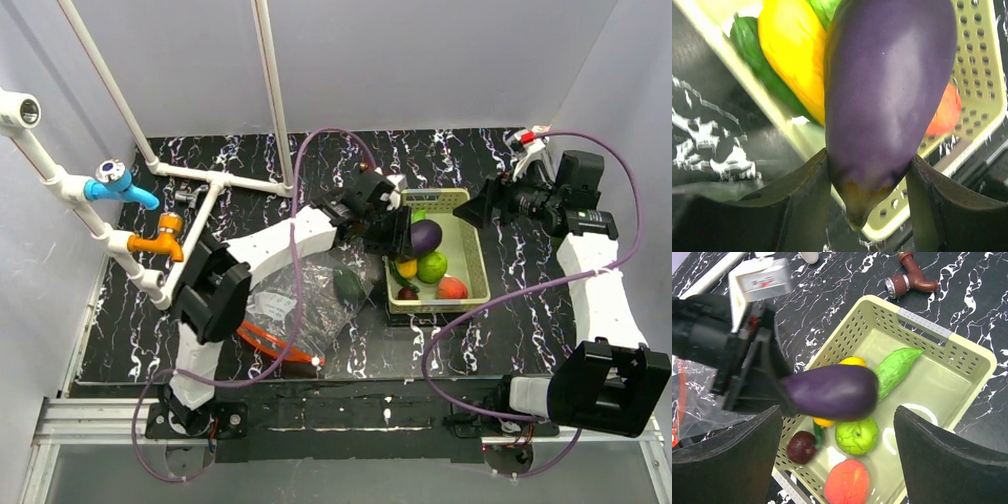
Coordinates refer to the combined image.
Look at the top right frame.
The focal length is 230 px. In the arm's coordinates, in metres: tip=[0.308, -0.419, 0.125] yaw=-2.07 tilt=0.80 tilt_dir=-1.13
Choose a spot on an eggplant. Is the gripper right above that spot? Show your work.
Eggplant: pixel (884, 89)
Where the gripper would land: (869, 155)
Error right in the image ≈ -0.010 m, ignoring height (the point only appears right of the landing spot because of the viewpoint)
Error up in the image ≈ 0.046 m
Image right, in the arm's axes = (cos(yaw), sin(yaw)) = (cos(-2.07), sin(-2.07)) = (-0.479, -0.878)
Image up, in the arm's axes = (-sin(yaw), cos(yaw)) = (0.878, -0.479)
Move = error right × image right + error up × image up = -0.010 × (-0.479, -0.878) + 0.046 × (0.878, -0.479) = (0.045, -0.013) m
Target = tip + move = (0.308, -0.419) + (0.045, -0.013) = (0.353, -0.432) m
Length of the move = √(0.045² + (-0.013)²) = 0.047 m
Lined up (within 0.02 m)? 0.047 ≥ 0.02, so no
